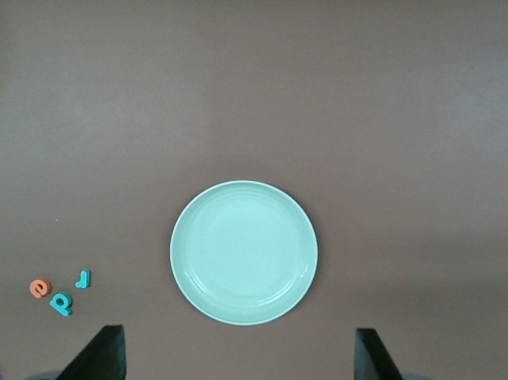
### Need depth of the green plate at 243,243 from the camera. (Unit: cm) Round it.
55 centimetres

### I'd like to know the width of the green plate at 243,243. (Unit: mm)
198 millimetres

